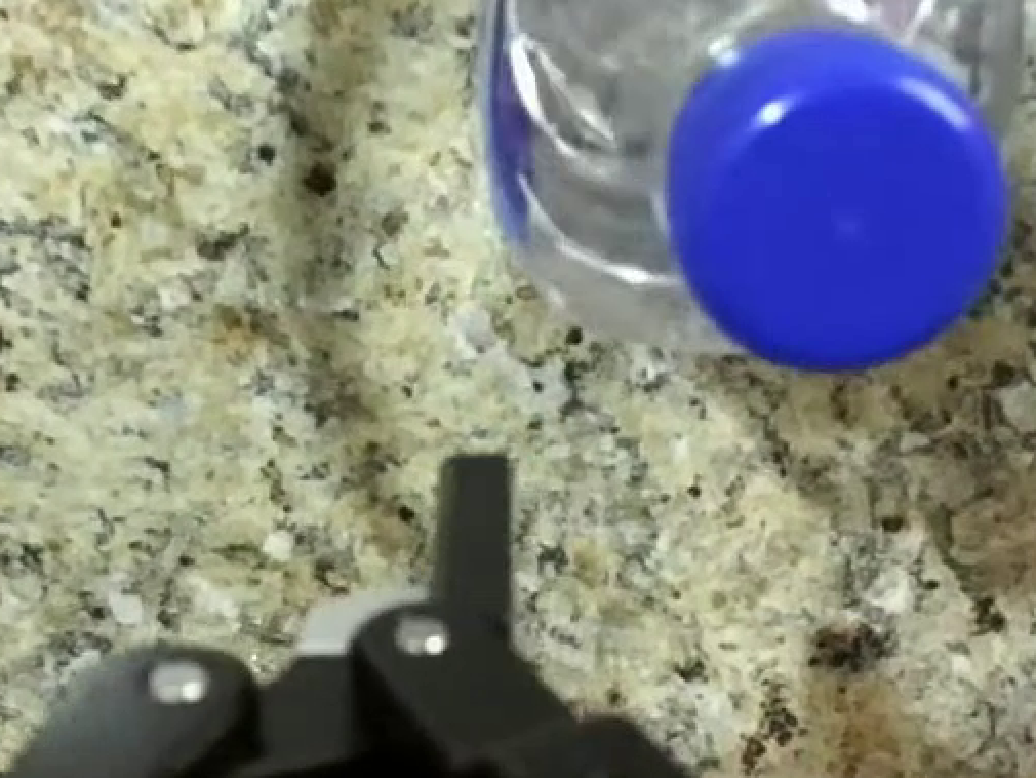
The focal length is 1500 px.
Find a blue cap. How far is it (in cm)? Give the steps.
Position in the image: (840, 181)
Endpoints: (669, 200), (1008, 200)
Apparent size = 1008 - 669 = 339 px
Actual size ~ 2.9 cm
Depth = focal length * actual size / apparent size = 1500 * 2.9 / 339 = 12.8 cm
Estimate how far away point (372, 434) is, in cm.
33.6
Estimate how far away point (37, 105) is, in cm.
30.5
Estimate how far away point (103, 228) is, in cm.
31.6
